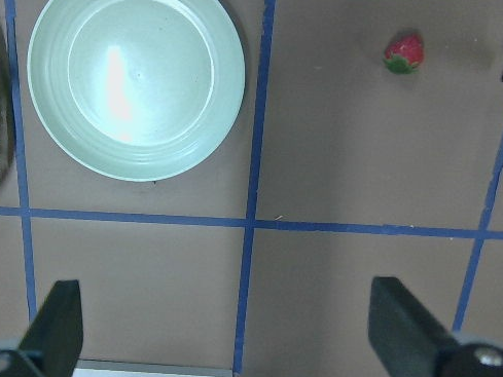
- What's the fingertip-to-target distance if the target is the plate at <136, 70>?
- approx 32cm
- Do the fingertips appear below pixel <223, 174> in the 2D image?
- yes
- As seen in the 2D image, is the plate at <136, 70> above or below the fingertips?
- above
